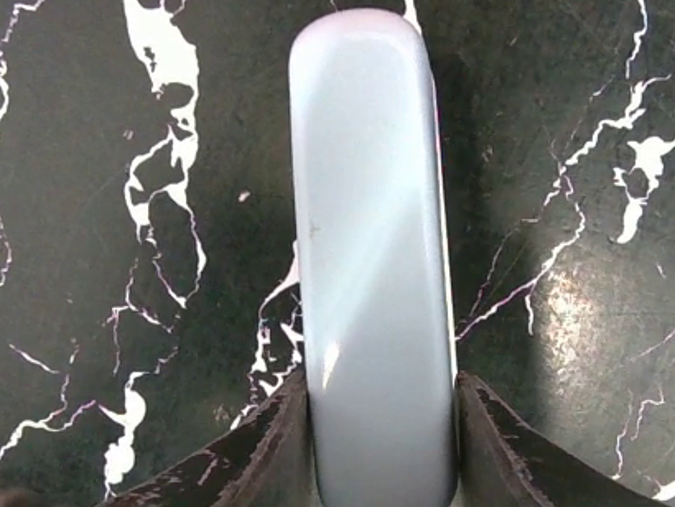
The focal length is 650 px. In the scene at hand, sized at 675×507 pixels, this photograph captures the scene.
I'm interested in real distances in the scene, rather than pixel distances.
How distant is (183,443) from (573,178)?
0.418 ft

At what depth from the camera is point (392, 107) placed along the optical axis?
12.9cm

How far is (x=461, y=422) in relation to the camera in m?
0.126

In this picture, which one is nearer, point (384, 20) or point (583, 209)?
point (384, 20)

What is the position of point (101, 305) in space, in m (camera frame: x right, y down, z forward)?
(-0.065, 0.015, 0.185)

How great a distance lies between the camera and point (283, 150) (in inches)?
6.78

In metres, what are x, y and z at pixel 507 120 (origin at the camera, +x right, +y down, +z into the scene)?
(0.042, -0.033, 0.160)

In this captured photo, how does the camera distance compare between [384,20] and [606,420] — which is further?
[606,420]

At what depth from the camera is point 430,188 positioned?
0.129 m

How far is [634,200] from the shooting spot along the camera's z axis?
0.508ft

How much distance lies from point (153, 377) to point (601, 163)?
132 millimetres

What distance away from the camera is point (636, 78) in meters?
0.154

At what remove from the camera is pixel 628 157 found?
0.155 m

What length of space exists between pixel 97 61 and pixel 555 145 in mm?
122

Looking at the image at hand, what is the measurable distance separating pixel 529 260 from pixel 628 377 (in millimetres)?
39

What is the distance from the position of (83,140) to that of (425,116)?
101 mm

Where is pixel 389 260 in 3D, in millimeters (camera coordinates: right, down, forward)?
(11, 2, 129)

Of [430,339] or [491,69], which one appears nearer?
[430,339]

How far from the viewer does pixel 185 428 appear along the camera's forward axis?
182mm

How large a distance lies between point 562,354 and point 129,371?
11.9 cm

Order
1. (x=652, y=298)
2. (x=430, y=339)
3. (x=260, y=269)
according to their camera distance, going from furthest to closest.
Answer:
(x=260, y=269) > (x=652, y=298) > (x=430, y=339)

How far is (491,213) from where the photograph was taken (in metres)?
0.162

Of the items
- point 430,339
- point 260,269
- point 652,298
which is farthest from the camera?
point 260,269
